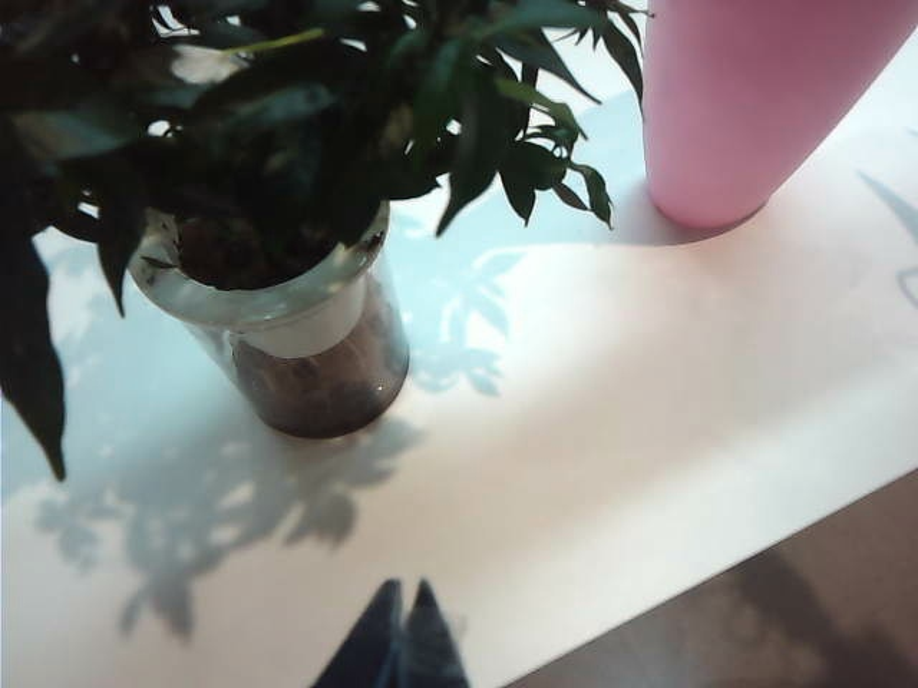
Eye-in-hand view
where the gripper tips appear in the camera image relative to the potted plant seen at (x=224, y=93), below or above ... below
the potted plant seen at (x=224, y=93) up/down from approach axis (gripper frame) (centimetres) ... up by 6
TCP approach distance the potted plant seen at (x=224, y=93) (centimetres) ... 4
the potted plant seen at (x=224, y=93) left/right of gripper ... left
